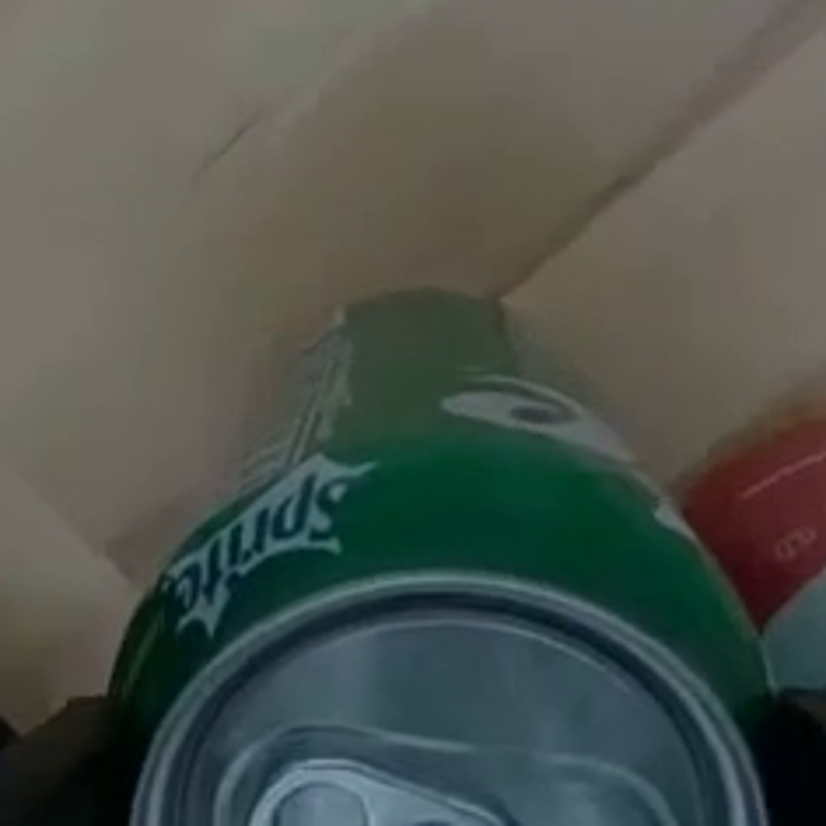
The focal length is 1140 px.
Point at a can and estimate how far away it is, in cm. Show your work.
Pixel: (439, 666)
Opposite edges: (128, 711), (761, 698)
Span in pixels = √((761 − 128)² + (711 − 698)²) = 633 px
Real span ≈ 5.4 cm
Depth = focal length × real span / span in pixels = 1140 × 5.4 / 633 = 9.7 cm
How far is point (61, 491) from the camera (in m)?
0.217
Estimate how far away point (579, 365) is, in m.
0.204
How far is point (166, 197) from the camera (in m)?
0.196
